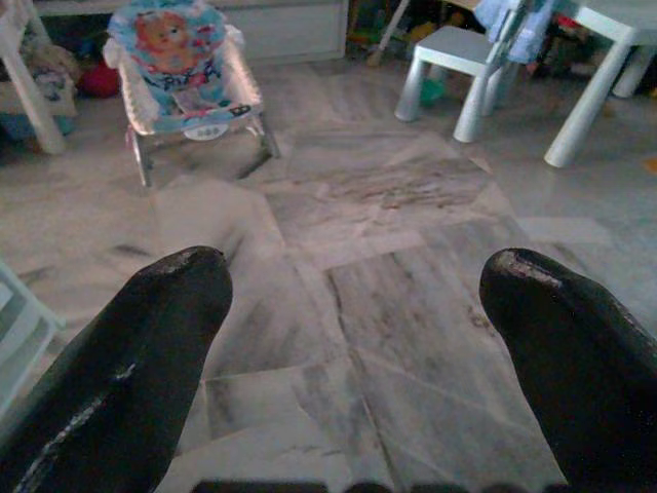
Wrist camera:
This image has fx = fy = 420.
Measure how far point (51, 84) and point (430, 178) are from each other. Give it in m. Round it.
Approximately 1.3 metres.
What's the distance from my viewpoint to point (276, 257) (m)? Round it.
Approximately 1.1 metres.
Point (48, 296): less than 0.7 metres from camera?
Nope.
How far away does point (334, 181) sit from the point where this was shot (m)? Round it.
Approximately 1.3 metres.
